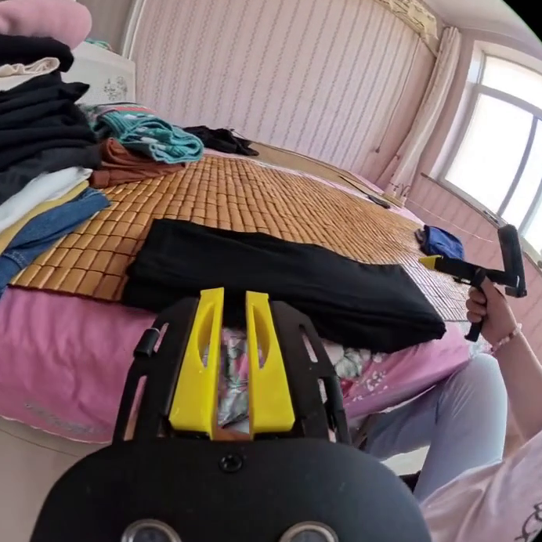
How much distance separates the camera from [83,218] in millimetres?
287

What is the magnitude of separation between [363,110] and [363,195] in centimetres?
149.2

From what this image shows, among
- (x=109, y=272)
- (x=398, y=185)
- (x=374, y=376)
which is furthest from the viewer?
(x=398, y=185)

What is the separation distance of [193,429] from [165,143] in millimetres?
678

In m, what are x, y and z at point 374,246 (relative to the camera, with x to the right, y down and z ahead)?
(0.351, -0.086, 0.710)

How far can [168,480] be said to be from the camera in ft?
0.110

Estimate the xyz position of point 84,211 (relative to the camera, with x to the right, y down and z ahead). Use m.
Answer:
(-0.316, -0.111, 0.286)

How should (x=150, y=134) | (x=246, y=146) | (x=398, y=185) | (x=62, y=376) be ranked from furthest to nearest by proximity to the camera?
(x=398, y=185) > (x=246, y=146) > (x=150, y=134) > (x=62, y=376)

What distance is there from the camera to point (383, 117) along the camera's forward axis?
213.0cm

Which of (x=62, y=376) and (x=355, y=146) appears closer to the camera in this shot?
(x=62, y=376)

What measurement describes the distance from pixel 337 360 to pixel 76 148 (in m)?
0.491

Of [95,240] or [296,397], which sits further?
[95,240]

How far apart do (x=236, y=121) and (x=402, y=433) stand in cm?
261.1

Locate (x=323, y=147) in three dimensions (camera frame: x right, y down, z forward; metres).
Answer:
(0.636, -1.407, 2.317)

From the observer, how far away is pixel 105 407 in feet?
0.562

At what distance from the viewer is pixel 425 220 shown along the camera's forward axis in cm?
223.3

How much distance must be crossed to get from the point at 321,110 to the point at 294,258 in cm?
243.3

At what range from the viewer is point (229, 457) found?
0.043 metres

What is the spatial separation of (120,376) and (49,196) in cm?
26.7

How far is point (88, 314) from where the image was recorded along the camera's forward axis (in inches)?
8.09

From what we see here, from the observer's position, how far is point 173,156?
56.1 cm

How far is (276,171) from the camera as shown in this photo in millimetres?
1104

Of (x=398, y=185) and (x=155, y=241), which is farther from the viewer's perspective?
(x=398, y=185)
